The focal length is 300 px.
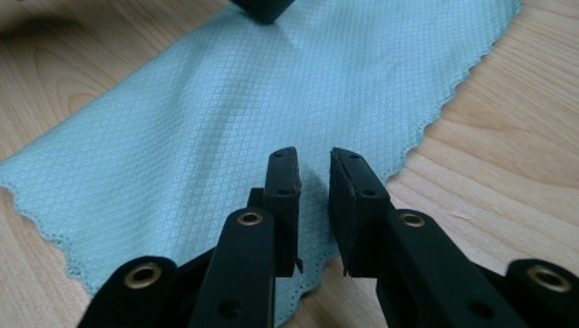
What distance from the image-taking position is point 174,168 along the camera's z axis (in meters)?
0.10

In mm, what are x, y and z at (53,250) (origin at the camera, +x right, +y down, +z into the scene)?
(-85, 31, 106)

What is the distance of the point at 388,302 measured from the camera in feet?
0.22

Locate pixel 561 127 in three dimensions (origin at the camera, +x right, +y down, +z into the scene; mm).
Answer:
(117, -15, 126)

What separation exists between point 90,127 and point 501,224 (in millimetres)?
156

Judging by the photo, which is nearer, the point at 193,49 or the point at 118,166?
the point at 118,166

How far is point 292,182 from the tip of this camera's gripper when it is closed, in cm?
3.7

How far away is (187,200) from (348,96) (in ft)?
0.25

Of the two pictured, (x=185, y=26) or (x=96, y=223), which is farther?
(x=185, y=26)

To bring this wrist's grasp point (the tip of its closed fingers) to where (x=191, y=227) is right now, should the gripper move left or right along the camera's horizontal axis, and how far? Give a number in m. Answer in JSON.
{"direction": "left", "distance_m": 0.039}

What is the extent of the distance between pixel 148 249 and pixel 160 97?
65mm

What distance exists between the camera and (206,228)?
94mm

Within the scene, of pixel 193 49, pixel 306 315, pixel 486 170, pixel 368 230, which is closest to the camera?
pixel 368 230

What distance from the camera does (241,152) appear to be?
0.11m

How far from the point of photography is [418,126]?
5.00 inches

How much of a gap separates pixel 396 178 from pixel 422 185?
0.037 ft

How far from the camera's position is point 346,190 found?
3.09 inches

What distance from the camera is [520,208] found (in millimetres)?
109

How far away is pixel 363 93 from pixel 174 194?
0.283 ft

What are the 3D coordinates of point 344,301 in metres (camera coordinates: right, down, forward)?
(0.018, 0.045, 0.096)

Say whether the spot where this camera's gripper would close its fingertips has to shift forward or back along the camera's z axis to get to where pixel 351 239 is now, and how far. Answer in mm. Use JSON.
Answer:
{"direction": "back", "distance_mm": 39}

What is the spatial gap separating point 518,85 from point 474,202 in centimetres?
7.0

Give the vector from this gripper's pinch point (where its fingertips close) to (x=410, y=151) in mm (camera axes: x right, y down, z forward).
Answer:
(41, -12, 10)

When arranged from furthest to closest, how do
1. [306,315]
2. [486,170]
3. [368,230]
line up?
[486,170], [306,315], [368,230]

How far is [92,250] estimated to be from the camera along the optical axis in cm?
9.3

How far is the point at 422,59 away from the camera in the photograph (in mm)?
144
